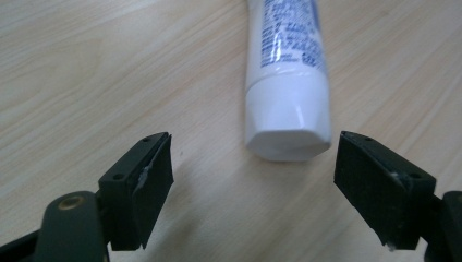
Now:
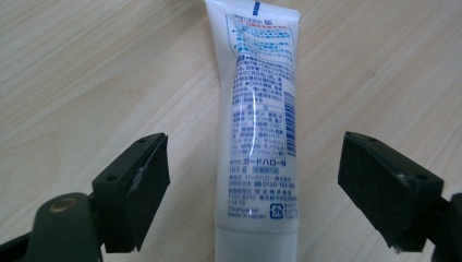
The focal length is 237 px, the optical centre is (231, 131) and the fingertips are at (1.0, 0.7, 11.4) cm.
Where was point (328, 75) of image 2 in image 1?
[345, 12]
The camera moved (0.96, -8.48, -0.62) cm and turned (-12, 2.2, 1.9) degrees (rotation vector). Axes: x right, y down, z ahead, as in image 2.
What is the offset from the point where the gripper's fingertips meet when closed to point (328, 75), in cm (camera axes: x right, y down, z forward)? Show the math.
Match in image 1: (345, 12)
Lens distortion: small
With the camera's turn undone = (345, 12) rotated by (12, -2.2, -1.9) degrees = (344, -60)
Shift in y = -60 - 75 = -135 px
Pixels from centre = -60 - 131 = -191 px
Depth = (focal length * move down - pixels from centre * move ahead) / shift = (237 * (-8.48) - (-191) * (-0.62)) / (-135) = (-2009.76 - 118.42) / (-135) = -2128.18 / (-135) = 15.8 cm
Right of the camera = (x - centre x) * depth / focal length = (328 - 231) * 15.8 / 237 = 6.5 cm
Down from the camera = (y - centre y) * depth / focal length = (75 - 131) * 15.8 / 237 = -3.7 cm
From the fingertips = (right, down, depth) - fingertips = (6.5, -3.7, 15.8) - (1.0, 0.7, 11.4) = (5.5, -4.4, 4.4) cm
Between the fingers? no
